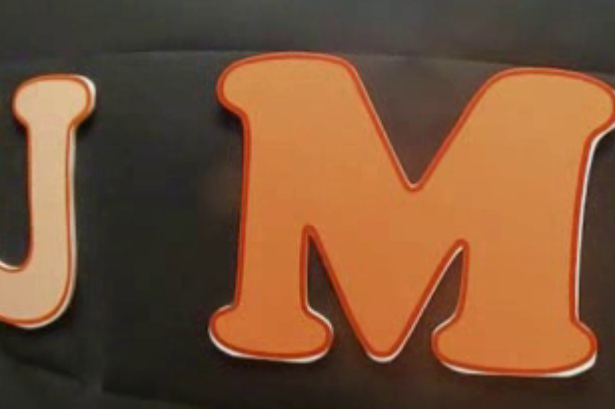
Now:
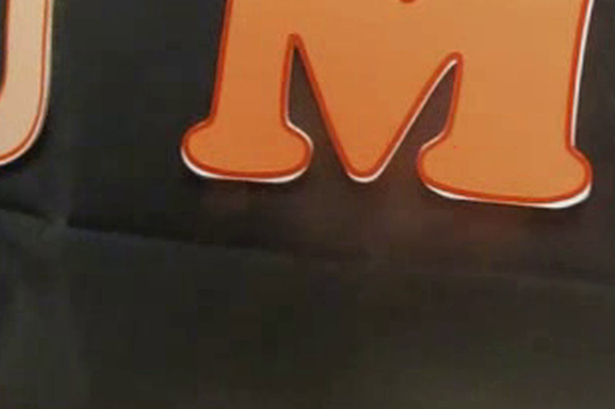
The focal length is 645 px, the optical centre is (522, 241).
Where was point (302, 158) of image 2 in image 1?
[324, 340]
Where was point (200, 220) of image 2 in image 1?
[230, 391]
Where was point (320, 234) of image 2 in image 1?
[344, 403]
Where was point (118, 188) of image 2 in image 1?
[150, 360]
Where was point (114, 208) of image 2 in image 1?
[147, 377]
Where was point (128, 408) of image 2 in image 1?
out of view
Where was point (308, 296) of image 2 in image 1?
out of view
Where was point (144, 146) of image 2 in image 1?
[173, 324]
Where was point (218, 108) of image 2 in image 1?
[241, 294]
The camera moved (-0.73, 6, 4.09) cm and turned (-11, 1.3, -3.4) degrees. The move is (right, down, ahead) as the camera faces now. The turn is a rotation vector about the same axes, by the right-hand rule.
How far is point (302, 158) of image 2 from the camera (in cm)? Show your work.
Match in image 1: (324, 340)
Lens distortion: too large to triangulate
Depth ≈ 53.3 cm
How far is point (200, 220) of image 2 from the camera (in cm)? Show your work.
Match in image 1: (230, 391)
Lens distortion: too large to triangulate
Depth ≈ 54.5 cm
